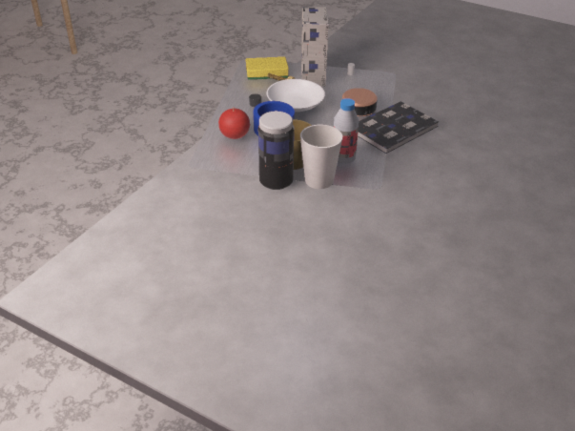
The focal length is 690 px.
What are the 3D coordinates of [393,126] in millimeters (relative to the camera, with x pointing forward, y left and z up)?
(1606, -247, 208)

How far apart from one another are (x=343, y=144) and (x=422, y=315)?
1.503 feet

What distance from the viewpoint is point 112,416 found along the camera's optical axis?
5.637 ft

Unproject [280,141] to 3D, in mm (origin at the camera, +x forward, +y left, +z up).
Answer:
(1355, 13, 145)

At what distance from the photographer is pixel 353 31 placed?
79.83 inches

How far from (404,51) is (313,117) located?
0.444 m

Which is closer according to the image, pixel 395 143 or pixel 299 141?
pixel 299 141

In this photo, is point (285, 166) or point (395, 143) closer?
point (285, 166)

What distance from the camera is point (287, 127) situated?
4.418 ft

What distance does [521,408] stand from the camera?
3.383 ft

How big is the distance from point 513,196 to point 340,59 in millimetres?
687

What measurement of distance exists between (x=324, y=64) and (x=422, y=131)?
0.317m

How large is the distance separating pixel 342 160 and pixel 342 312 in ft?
1.433

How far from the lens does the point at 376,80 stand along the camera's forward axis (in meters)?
1.802

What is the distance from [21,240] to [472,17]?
5.180 feet

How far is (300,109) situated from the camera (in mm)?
1635

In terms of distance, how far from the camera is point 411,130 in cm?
159.4

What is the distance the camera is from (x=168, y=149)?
2616 millimetres

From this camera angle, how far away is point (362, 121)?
1621mm

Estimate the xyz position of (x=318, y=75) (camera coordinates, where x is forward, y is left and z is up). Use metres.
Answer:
(1.755, -0.080, 0.356)
